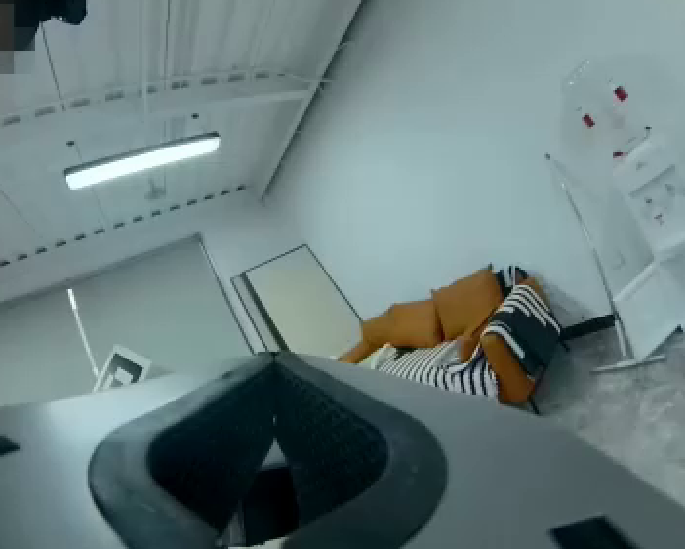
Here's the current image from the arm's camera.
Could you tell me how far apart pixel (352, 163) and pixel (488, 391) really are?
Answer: 2.05 m
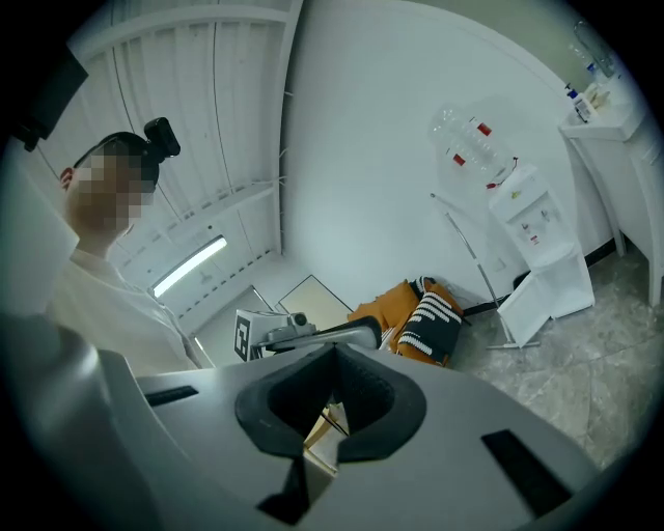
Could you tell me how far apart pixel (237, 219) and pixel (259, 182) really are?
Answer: 0.68 m
